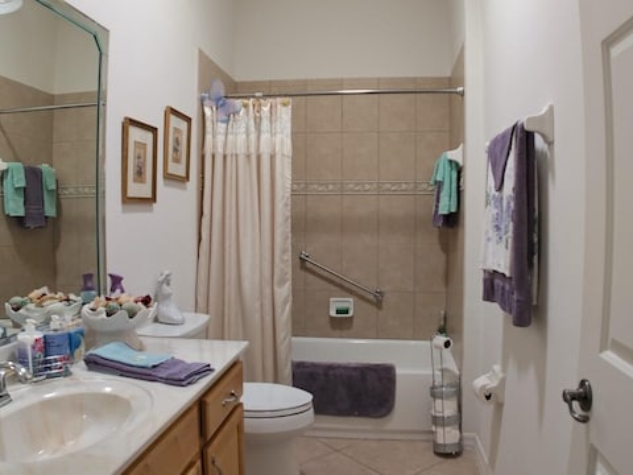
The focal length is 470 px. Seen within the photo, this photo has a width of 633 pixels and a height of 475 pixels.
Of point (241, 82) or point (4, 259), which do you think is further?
point (241, 82)

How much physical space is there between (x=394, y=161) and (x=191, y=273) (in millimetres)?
1687

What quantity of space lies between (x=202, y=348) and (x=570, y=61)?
146cm

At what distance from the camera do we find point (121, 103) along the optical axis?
1932 millimetres

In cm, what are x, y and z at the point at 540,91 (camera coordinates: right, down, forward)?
(76, -50, 160)

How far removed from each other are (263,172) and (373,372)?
137 cm

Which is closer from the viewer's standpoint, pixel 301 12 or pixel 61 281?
pixel 61 281

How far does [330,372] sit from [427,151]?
172 centimetres

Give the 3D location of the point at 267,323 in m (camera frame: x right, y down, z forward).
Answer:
(-0.29, 0.50, 2.73)

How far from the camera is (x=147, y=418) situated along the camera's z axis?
106 cm

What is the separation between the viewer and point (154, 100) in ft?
7.23

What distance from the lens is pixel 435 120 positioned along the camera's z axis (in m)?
3.39

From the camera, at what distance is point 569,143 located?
1.37 meters

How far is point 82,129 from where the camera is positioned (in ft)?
5.59

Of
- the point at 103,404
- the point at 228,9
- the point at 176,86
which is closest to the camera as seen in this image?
the point at 103,404

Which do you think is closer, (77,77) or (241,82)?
(77,77)

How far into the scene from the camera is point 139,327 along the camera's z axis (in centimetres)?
158

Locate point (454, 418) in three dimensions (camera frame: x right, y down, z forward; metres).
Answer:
(0.78, 1.03, 2.65)

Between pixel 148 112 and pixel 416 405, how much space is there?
7.24 feet

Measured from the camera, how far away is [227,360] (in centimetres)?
150

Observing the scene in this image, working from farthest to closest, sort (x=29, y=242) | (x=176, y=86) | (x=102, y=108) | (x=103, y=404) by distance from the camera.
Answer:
(x=176, y=86) → (x=102, y=108) → (x=29, y=242) → (x=103, y=404)

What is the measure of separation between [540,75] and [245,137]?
1.64m

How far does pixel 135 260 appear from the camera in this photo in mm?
2049
